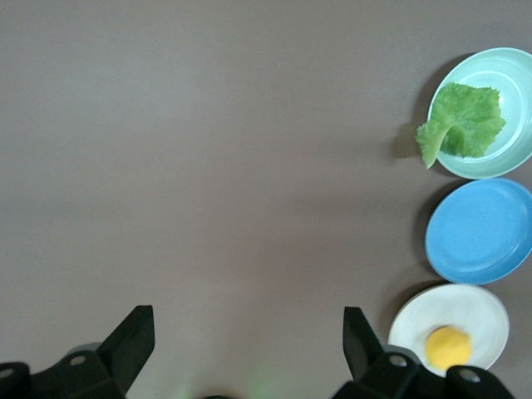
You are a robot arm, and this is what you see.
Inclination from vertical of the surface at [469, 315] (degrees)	89°
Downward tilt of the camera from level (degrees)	75°
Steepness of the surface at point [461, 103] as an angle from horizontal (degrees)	19°
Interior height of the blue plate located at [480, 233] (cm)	1.3 cm
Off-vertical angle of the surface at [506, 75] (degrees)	71°
